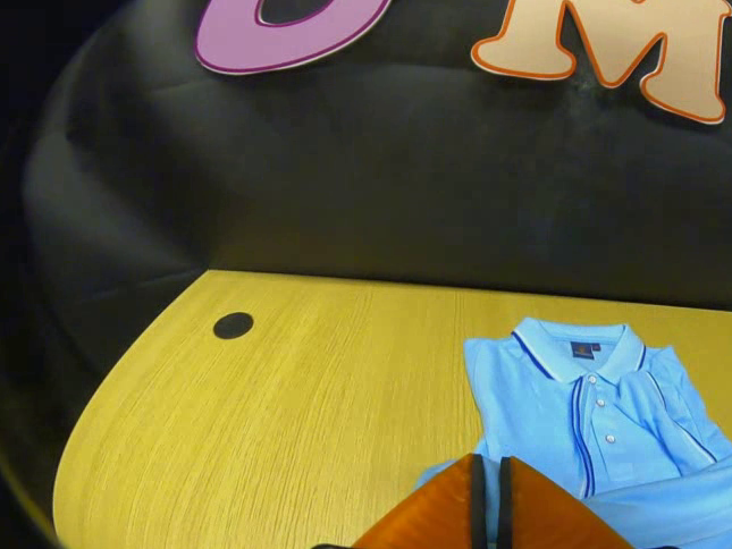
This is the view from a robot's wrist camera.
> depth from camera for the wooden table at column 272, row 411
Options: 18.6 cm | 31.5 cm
31.5 cm
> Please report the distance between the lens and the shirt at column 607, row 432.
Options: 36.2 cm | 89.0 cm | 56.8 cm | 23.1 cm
23.1 cm
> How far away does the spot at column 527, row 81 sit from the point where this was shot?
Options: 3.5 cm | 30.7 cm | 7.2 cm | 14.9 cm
30.7 cm
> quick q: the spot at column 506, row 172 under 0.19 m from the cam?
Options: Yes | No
No
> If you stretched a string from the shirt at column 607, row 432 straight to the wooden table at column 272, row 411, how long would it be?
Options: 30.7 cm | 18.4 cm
30.7 cm
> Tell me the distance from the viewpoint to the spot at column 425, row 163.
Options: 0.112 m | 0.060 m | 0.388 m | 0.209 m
0.388 m
